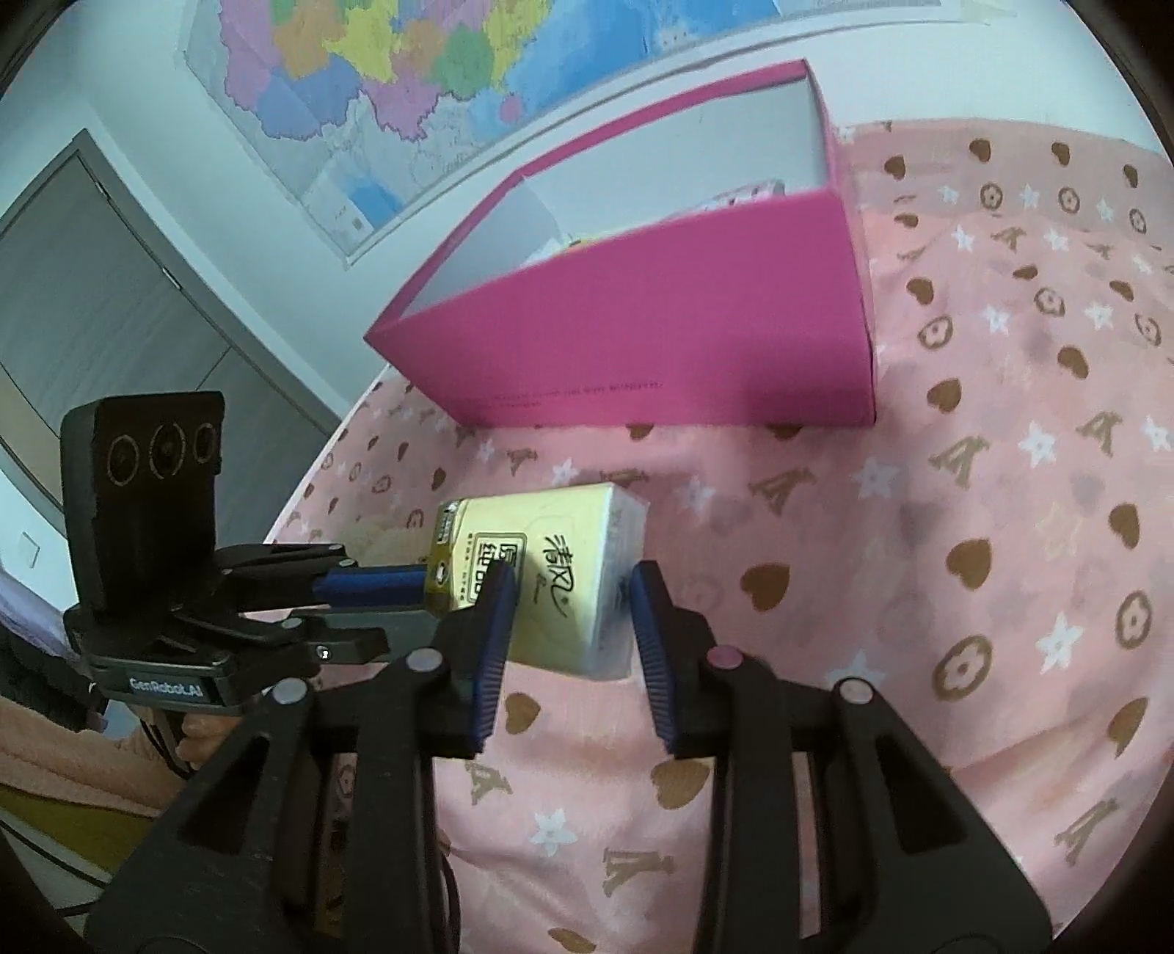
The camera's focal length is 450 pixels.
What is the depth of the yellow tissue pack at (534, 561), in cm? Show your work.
Actual span: about 4.9 cm
Endpoints: (524, 664), (541, 491)
Span in pixels = sqrt((541 - 524)^2 + (664 - 491)^2) = 174 px
Depth = focal length * actual span / span in pixels = 450 * 4.9 / 174 = 12.7 cm
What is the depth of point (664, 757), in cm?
12.5
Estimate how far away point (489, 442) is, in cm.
30.6
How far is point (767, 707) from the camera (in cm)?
6.2
